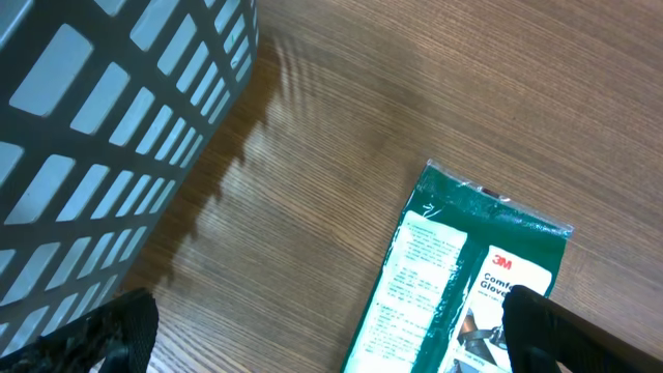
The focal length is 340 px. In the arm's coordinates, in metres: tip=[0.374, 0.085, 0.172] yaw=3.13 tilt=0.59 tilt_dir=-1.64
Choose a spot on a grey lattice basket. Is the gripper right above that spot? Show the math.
Grey lattice basket: at (125, 70)
Going straight down, the gripper lands at: (323, 258)
Gap right in the picture ≈ -0.075 m
Gap up in the picture ≈ 0.079 m
Picture right, in the arm's axes = (cos(yaw), sin(yaw)) = (cos(3.13), sin(3.13)) = (-1.000, 0.012)
Picture up, in the arm's axes = (-sin(yaw), cos(yaw)) = (-0.012, -1.000)
Move = gap right * picture right + gap up * picture up = -0.075 * (-1.000, 0.012) + 0.079 * (-0.012, -1.000) = (0.074, -0.080) m
Goal = tip + move = (0.374, 0.085) + (0.074, -0.080) = (0.448, 0.005) m
Distance to move = sqrt(0.074^2 + (-0.080)^2) = 0.109 m
Lined up (within 0.02 m)? 0.109 >= 0.02, so no
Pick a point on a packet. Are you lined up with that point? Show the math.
Packet: at (474, 245)
Going straight down, the gripper lands at: (323, 258)
Gap right in the picture ≈ 0.121 m
Gap up in the picture ≈ 0.012 m
Picture right, in the arm's axes = (cos(yaw), sin(yaw)) = (cos(3.13), sin(3.13)) = (-1.000, 0.012)
Picture up, in the arm's axes = (-sin(yaw), cos(yaw)) = (-0.012, -1.000)
Move = gap right * picture right + gap up * picture up = 0.121 * (-1.000, 0.012) + 0.012 * (-0.012, -1.000) = (-0.121, -0.011) m
Goal = tip + move = (0.374, 0.085) + (-0.121, -0.011) = (0.253, 0.074) m
Distance to move = sqrt((-0.121)^2 + (-0.011)^2) = 0.121 m
Lined up (within 0.02 m)? 0.121 >= 0.02, so no
